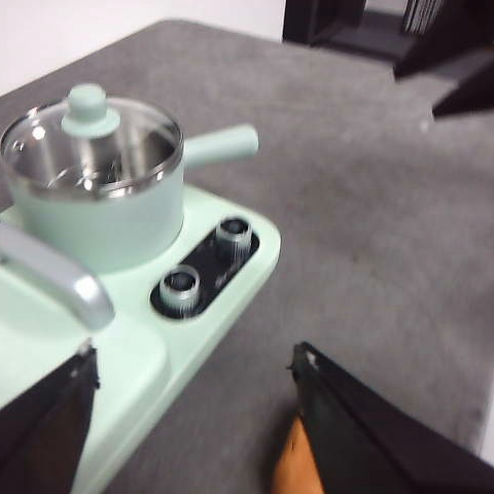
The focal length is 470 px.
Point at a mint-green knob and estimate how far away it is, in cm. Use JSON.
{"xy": [91, 118], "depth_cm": 38.1}
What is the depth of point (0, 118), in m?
0.727
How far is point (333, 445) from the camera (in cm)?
9.3
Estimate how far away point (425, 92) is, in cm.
79.7
